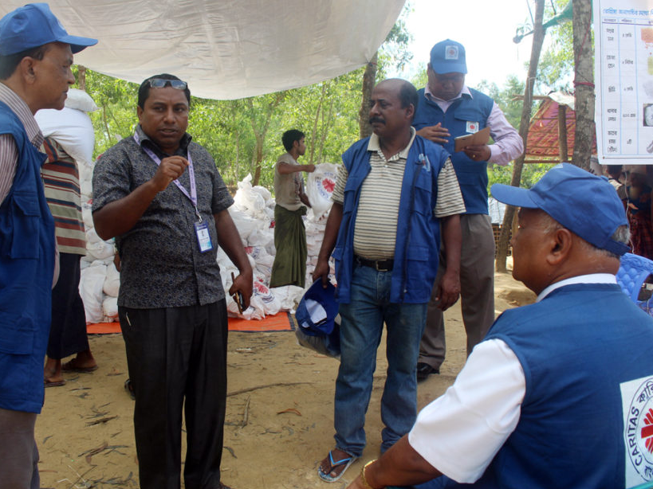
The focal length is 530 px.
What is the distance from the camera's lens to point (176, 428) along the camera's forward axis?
86.1 inches

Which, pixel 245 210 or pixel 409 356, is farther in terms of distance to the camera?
pixel 245 210

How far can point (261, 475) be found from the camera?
2601 mm

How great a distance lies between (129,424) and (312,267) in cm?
365

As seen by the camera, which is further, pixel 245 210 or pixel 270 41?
pixel 245 210

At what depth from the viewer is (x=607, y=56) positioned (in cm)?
393

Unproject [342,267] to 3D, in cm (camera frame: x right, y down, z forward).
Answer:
(8, 11, 262)

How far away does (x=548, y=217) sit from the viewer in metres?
1.25

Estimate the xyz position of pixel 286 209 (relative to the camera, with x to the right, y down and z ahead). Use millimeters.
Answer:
(-439, -381, 5805)

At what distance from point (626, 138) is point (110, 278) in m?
4.55

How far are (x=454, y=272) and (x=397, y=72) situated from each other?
41.1 ft

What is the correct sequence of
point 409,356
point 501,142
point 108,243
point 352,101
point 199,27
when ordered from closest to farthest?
point 409,356 < point 501,142 < point 199,27 < point 108,243 < point 352,101

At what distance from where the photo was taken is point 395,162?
2620 mm

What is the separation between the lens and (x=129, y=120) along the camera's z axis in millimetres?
19494

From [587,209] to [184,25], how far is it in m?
3.78

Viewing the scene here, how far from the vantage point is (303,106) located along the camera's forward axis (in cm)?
1570

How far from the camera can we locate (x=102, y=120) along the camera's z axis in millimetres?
22516

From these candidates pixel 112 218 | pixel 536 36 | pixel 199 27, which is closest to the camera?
pixel 112 218

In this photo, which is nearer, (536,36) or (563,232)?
(563,232)

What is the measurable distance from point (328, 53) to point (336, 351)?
2965mm

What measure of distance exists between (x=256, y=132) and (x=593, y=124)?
13157 mm

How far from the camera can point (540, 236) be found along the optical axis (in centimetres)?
125

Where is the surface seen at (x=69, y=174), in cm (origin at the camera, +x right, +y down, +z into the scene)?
(-169, -46, 343)
